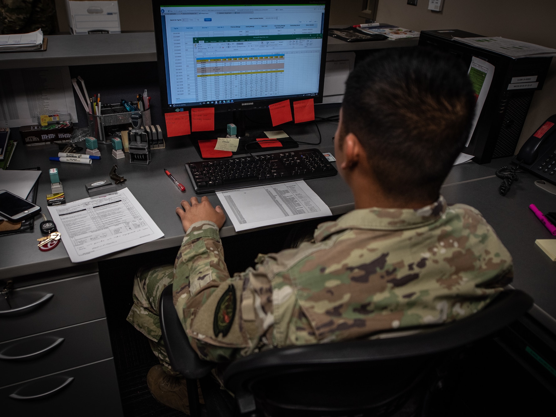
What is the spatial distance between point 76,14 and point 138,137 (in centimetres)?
135

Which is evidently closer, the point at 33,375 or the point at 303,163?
the point at 33,375

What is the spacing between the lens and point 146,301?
3.92 feet

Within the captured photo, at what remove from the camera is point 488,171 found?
1.45 metres

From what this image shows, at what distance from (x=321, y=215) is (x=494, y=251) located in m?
0.49

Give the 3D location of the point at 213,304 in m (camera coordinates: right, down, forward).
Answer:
(-0.12, 0.18, 0.77)

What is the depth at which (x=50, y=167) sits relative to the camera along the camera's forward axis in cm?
130

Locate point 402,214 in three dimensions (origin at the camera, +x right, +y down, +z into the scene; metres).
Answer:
(0.21, 0.01, 0.67)

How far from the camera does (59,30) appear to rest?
12.4 feet

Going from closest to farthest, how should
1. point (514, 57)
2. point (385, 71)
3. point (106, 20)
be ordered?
point (385, 71)
point (514, 57)
point (106, 20)

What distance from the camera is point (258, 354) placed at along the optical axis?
0.58 m

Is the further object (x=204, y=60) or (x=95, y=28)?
(x=95, y=28)

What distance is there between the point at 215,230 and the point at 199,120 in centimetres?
56

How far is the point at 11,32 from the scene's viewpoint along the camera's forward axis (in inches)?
117

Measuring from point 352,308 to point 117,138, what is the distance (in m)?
1.08

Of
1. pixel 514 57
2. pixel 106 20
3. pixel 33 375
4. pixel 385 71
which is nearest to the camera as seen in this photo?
pixel 385 71

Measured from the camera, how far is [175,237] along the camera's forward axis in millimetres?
1016

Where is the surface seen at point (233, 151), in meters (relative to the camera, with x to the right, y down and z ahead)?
(-0.16, -0.20, 1.45)

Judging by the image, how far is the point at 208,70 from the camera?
4.40 feet

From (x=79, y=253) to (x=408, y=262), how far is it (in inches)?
28.8

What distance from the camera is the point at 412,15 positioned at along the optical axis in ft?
6.91

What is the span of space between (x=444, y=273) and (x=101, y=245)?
0.76 metres

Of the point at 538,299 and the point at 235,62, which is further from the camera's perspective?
the point at 235,62
